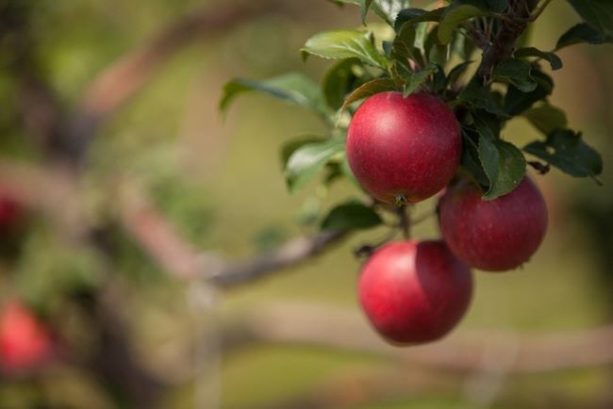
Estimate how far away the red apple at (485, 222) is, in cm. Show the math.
Opposite edges: (439, 223), (548, 223)
Physical span ~ 6.6 cm
Span in the image = 548 - 439 = 109 px
Focal length ~ 2740 px
Depth = focal length * physical span / span in the image = 2740 * 6.6 / 109 = 165.9 cm
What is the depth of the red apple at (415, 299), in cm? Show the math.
Opposite edges: (357, 292), (473, 292)
Physical span ~ 7.2 cm
Span in the image = 473 - 357 = 116 px
Depth = focal length * physical span / span in the image = 2740 * 7.2 / 116 = 170.1 cm
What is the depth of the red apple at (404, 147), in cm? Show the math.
Opposite edges: (346, 147), (461, 147)
Physical span ~ 6.7 cm
Span in the image = 461 - 346 = 115 px
Depth = focal length * physical span / span in the image = 2740 * 6.7 / 115 = 159.6 cm
